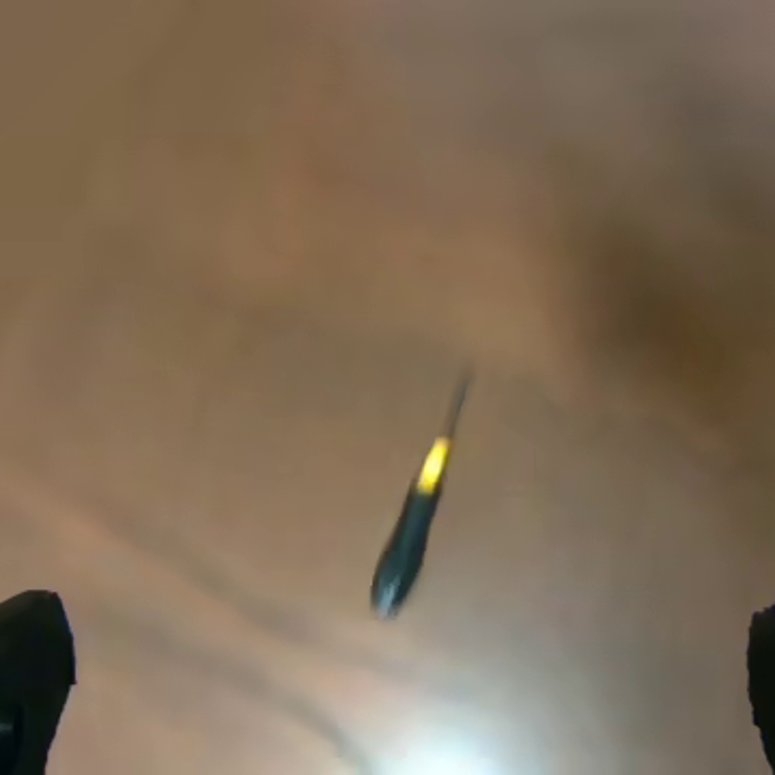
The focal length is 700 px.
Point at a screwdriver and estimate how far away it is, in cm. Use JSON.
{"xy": [403, 552], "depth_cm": 40.7}
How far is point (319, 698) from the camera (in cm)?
40.3
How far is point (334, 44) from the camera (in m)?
0.522
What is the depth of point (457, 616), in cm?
39.9
